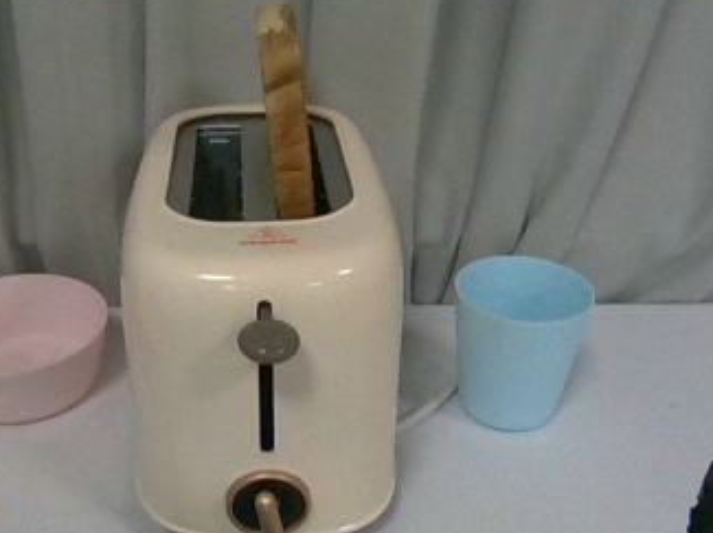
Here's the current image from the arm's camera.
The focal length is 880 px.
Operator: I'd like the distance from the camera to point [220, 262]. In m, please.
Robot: Somewhere near 0.358 m.
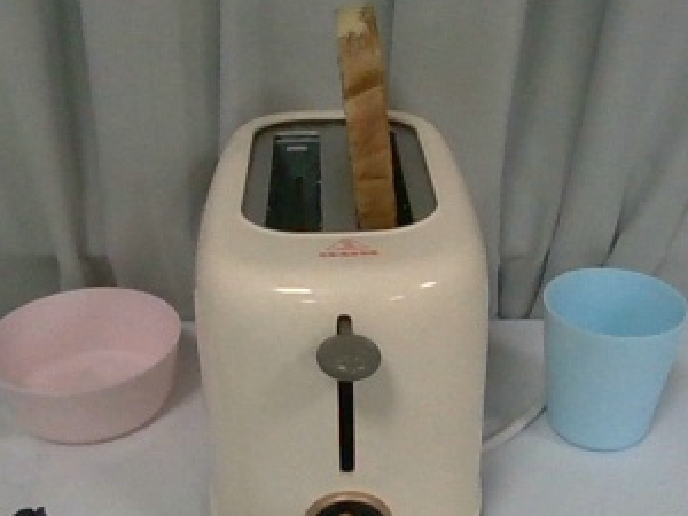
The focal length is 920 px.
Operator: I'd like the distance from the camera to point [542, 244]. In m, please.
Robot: Somewhere near 0.585 m.
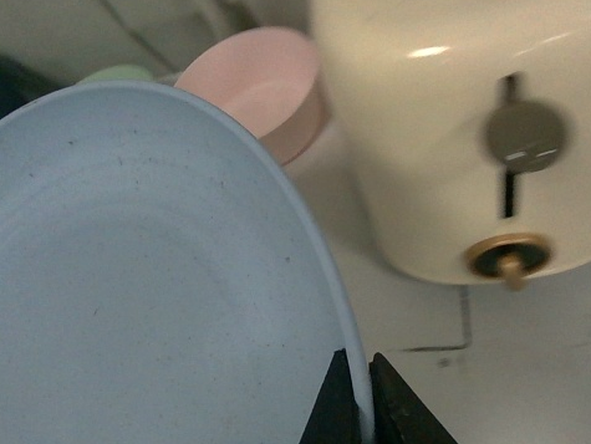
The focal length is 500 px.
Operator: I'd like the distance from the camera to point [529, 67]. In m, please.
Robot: Somewhere near 0.148 m.
